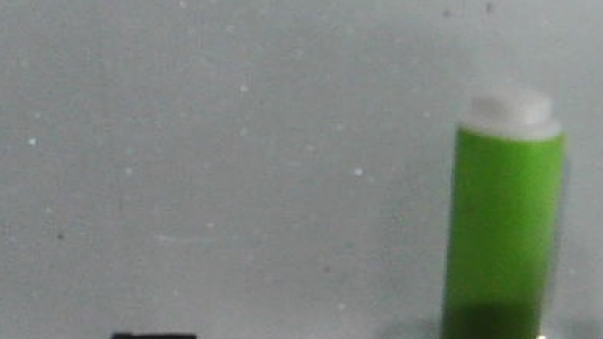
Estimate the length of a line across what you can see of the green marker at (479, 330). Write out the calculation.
Real span ~ 1.4 cm
Edges: (442, 327), (537, 337)
Span in the image = sqrt((537 - 442)**2 + (337 - 327)**2) = 96 px
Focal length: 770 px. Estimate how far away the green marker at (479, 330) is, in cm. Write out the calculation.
Distance = focal length * real span / span in the image = 770 * 1.4 / 96 = 11.2 cm
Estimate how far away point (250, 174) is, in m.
0.122
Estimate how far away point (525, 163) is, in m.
0.107
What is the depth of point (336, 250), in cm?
12.5
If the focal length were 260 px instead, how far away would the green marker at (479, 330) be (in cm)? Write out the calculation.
Distance = focal length * real span / span in the image = 260 * 1.4 / 96 = 3.8 cm
